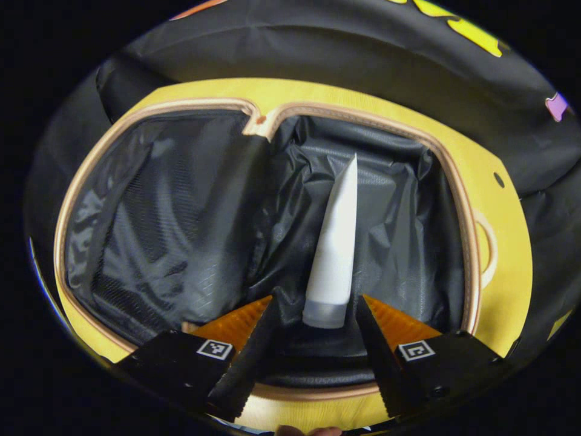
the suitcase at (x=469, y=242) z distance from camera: 12 centimeters
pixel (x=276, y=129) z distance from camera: 18 centimeters
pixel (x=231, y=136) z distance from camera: 17 centimeters
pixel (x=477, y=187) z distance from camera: 24 centimeters
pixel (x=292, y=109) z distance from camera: 18 centimeters
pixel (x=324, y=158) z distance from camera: 22 centimeters
